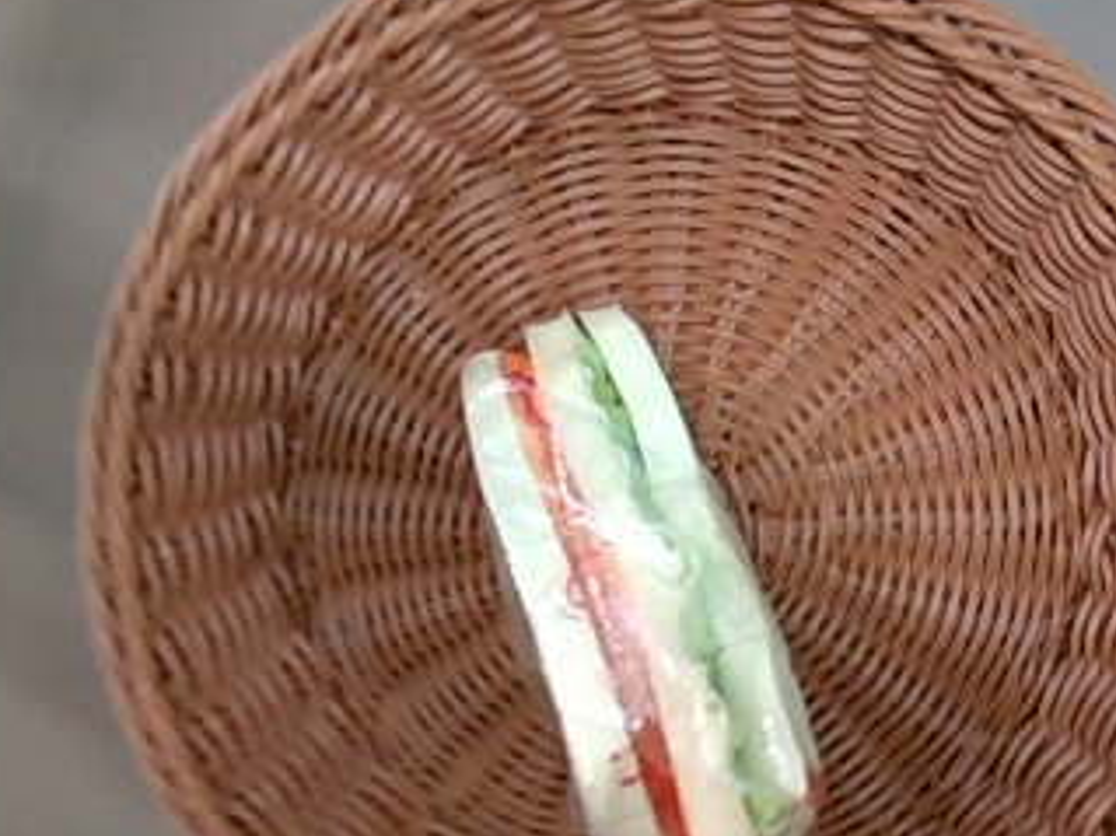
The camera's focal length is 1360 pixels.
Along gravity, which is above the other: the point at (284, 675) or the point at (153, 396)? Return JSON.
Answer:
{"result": "point at (153, 396)"}
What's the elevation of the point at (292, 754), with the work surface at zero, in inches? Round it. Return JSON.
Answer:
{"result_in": 1}
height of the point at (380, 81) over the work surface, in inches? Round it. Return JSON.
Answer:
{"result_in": 2}
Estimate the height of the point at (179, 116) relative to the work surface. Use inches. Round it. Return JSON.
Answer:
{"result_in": 0}
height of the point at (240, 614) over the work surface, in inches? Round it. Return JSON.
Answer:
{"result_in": 1}
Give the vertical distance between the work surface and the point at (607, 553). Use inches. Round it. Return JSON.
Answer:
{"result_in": 3}
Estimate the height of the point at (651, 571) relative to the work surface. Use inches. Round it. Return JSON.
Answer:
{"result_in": 3}
